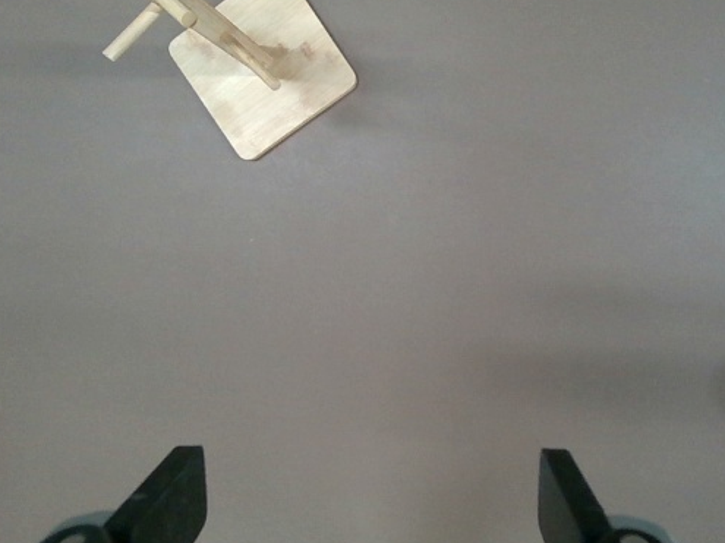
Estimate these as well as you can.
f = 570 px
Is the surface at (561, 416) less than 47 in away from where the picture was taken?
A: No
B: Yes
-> B
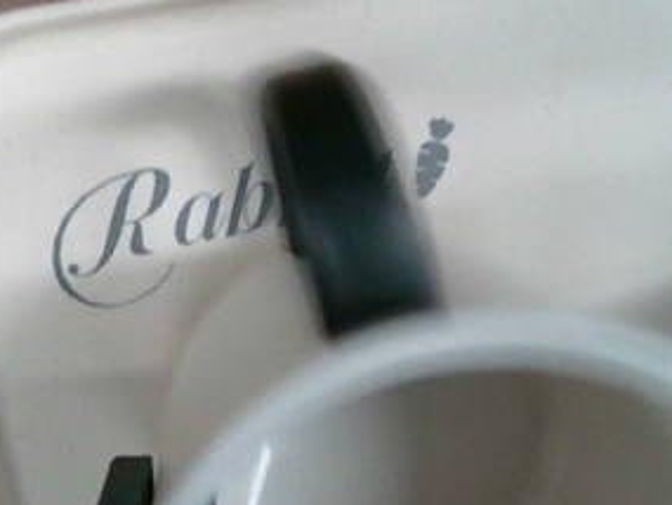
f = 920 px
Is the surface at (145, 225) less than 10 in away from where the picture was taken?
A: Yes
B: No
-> A
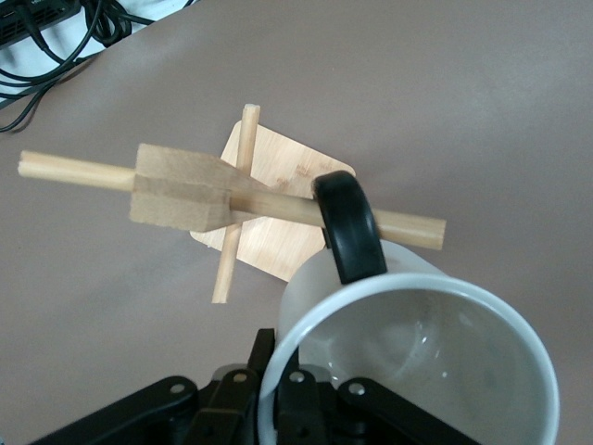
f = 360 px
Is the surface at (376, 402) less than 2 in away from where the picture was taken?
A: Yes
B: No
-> B
